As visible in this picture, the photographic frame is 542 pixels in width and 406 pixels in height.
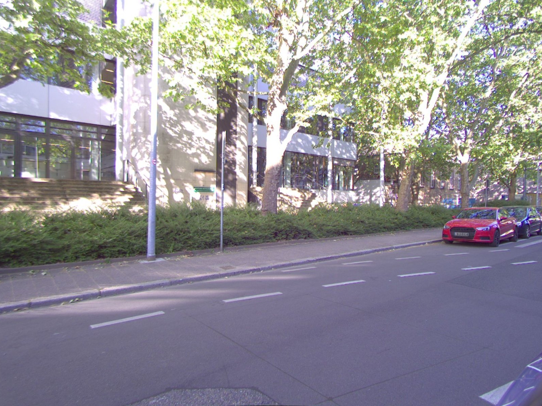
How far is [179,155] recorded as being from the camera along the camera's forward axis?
56.1 feet

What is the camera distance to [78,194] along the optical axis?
13.7 meters

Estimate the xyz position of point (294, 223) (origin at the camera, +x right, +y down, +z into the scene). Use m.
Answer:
(0.80, 0.67, 11.33)

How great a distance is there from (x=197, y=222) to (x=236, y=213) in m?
2.13

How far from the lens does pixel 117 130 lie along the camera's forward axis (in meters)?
16.1

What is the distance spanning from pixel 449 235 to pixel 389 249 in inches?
130

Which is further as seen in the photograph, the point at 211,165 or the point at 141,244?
the point at 211,165

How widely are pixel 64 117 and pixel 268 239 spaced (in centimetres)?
1434

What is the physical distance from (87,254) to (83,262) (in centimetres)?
28

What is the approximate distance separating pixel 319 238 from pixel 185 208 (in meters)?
4.79

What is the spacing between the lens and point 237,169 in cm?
1941

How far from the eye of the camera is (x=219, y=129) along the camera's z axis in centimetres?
1861

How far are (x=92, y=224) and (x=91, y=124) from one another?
1327 cm

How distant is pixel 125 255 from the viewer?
782cm

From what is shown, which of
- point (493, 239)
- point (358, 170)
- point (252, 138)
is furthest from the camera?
point (358, 170)

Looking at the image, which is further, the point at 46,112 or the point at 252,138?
the point at 252,138

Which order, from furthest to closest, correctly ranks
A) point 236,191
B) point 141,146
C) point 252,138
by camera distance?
point 252,138 > point 236,191 > point 141,146

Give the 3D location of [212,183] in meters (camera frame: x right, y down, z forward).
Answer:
(-3.18, -1.03, 18.40)

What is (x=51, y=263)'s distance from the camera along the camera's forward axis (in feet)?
22.6

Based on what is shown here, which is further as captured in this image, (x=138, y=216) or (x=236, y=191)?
(x=236, y=191)

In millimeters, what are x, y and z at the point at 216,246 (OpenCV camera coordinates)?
(-1516, 1180, 9386)

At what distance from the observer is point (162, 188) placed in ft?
54.4

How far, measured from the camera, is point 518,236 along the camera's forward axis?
15523 millimetres
